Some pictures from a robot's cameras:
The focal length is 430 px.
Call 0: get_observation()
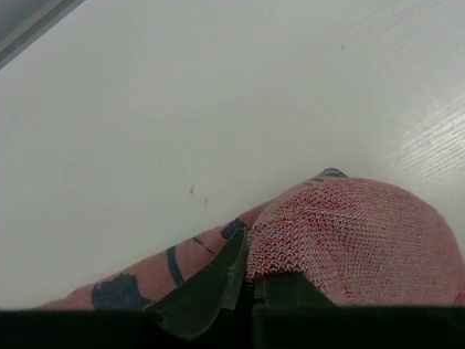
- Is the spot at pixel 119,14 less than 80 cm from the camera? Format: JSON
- {"value": true}
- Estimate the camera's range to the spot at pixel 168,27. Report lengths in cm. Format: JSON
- {"value_cm": 40.6}
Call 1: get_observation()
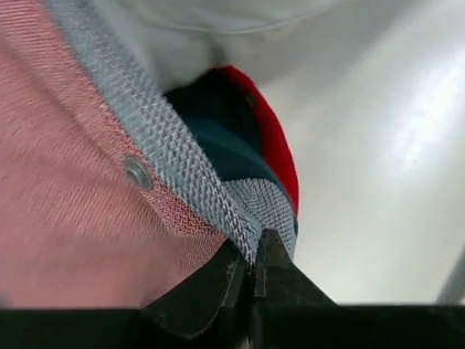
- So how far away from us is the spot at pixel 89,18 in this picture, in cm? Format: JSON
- {"value_cm": 15.8}
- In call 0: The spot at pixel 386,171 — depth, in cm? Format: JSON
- {"value_cm": 33.8}
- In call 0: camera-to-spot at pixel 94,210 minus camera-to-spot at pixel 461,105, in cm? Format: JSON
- {"value_cm": 10.8}
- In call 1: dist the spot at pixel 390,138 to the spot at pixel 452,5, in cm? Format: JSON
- {"value_cm": 11.2}
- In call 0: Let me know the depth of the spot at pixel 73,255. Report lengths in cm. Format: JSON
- {"value_cm": 43.6}
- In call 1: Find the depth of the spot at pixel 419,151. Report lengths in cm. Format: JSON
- {"value_cm": 32.6}
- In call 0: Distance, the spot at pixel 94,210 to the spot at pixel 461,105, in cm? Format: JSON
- {"value_cm": 33.9}
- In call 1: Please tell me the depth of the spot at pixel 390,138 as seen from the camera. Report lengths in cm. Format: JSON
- {"value_cm": 32.6}
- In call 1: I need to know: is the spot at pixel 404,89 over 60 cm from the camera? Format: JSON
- {"value": false}
